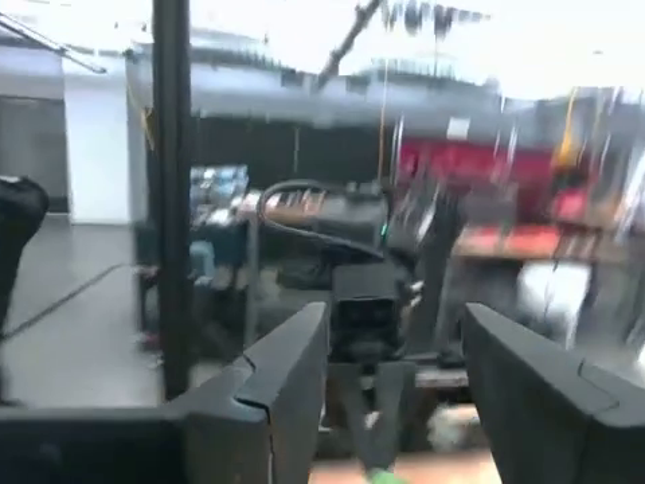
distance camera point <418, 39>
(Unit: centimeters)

420.0 cm.

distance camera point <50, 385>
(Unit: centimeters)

248.2 cm.

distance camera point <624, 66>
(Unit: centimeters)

390.3 cm.

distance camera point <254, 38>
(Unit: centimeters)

417.3 cm.

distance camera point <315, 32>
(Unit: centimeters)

409.7 cm.

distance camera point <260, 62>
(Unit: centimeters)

420.8 cm.

